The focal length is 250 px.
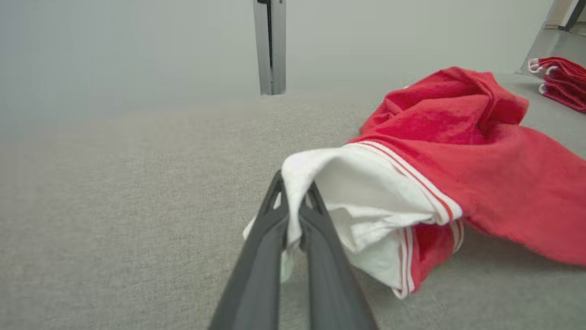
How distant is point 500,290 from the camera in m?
0.17

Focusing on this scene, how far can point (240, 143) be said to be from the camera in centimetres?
28.5

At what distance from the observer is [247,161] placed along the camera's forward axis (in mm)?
259

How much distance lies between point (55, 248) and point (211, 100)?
0.56 meters

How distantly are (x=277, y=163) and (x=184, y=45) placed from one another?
50.1 cm

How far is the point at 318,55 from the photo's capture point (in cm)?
69.8

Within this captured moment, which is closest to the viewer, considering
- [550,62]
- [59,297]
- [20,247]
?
[59,297]

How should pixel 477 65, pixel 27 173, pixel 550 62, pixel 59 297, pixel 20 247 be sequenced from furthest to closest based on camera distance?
pixel 477 65 > pixel 550 62 > pixel 27 173 > pixel 20 247 > pixel 59 297

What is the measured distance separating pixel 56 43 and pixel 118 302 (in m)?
0.64

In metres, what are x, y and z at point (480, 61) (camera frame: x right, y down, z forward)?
(0.666, -0.369, 0.879)

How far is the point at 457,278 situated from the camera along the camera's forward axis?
0.17 meters

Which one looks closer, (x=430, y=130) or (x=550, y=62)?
(x=430, y=130)

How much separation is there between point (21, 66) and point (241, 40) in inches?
19.62

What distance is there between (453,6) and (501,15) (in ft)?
0.69

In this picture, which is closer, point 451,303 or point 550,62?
point 451,303

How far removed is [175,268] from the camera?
172 millimetres

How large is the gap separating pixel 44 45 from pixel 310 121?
62.3cm

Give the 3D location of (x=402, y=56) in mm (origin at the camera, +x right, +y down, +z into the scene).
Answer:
(343, -339, 777)

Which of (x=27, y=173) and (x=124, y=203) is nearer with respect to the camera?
(x=124, y=203)

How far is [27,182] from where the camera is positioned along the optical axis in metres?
0.24

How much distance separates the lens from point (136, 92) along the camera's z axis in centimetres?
61.2

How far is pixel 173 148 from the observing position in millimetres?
279

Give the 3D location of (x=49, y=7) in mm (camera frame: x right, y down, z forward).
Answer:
(-498, -324, 463)
